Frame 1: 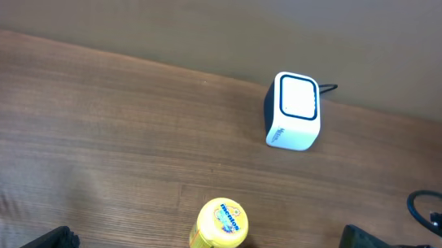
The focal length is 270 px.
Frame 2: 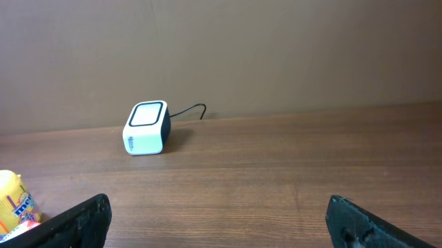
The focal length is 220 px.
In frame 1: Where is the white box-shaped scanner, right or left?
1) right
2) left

1

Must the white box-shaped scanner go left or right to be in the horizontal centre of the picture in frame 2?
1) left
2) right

2

